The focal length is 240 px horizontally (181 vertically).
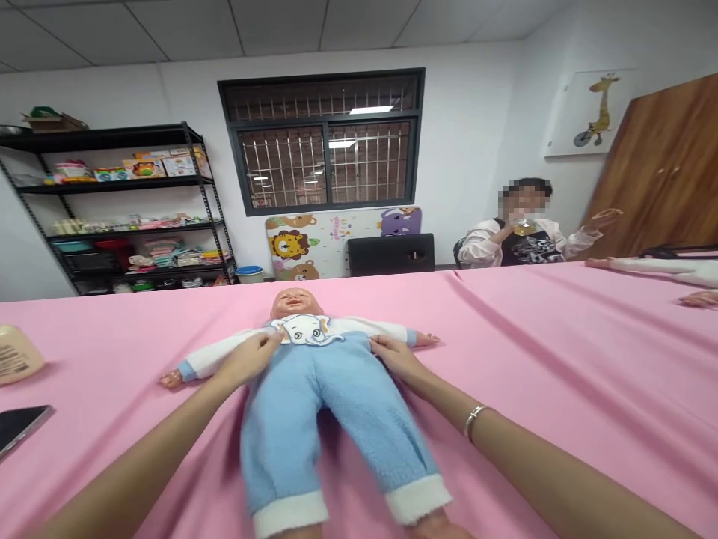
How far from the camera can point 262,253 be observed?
2.22 meters

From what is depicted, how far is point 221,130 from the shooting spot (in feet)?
5.88

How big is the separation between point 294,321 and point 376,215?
2.30 m

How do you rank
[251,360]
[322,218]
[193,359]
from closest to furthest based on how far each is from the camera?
1. [251,360]
2. [193,359]
3. [322,218]

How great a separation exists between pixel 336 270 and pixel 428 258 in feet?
3.26

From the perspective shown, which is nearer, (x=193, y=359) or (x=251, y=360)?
(x=251, y=360)

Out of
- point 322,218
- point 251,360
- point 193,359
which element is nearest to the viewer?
point 251,360

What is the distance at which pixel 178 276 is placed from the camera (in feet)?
6.78

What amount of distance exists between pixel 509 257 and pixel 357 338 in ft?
4.30

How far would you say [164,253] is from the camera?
1976 millimetres

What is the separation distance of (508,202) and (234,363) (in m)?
1.51

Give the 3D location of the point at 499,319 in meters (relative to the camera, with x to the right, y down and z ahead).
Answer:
(0.294, 0.144, 0.613)

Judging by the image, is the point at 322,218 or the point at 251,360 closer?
the point at 251,360

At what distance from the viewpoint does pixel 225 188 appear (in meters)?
2.10

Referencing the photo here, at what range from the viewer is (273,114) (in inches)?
78.16

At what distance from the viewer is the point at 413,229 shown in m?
2.88

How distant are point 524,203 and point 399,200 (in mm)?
1425

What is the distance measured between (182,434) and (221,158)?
2476mm

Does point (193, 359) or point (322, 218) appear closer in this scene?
point (193, 359)

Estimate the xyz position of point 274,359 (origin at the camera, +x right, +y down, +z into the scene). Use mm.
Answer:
(-119, 170, 323)

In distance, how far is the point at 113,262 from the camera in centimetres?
185.3

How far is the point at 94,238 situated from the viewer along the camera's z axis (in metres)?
1.77

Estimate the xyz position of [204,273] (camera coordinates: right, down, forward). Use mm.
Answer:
(-1507, 53, 2068)
